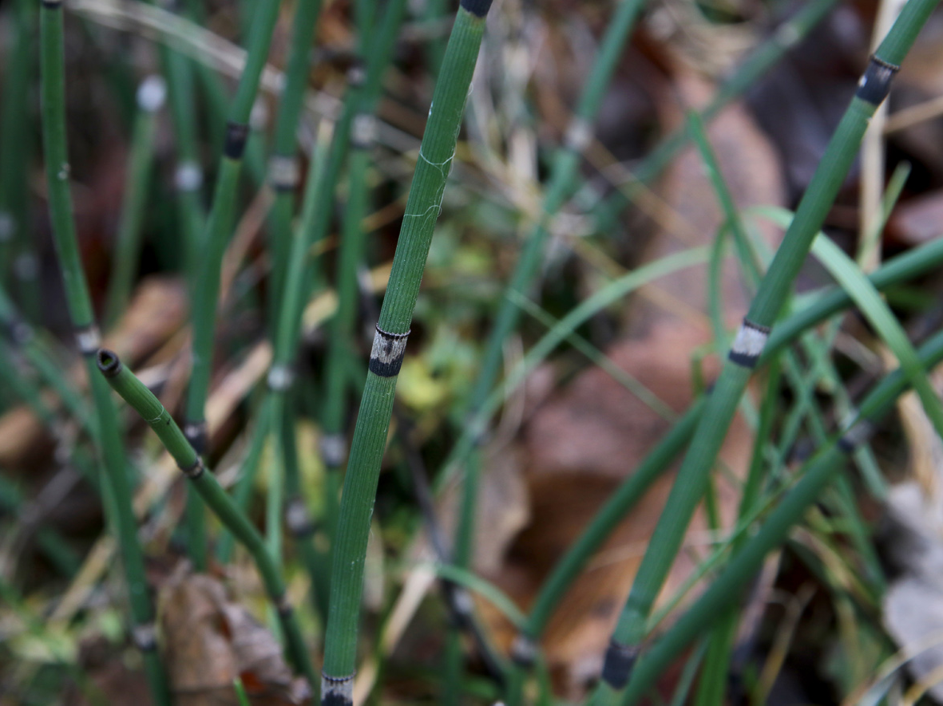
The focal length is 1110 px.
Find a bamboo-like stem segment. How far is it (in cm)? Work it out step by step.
Location: (208, 494)
Edges: (108, 349), (311, 676)
Size in the image = √((311 − 108)² + (676 − 349)²) = 385 px
True size ≈ 8.3 cm
Distance from the camera = focal length × true size ÷ size in the image = 1110 × 8.3 ÷ 385 = 23.9 cm
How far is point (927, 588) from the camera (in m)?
0.35
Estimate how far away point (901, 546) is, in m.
0.36
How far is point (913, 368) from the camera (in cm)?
26.1
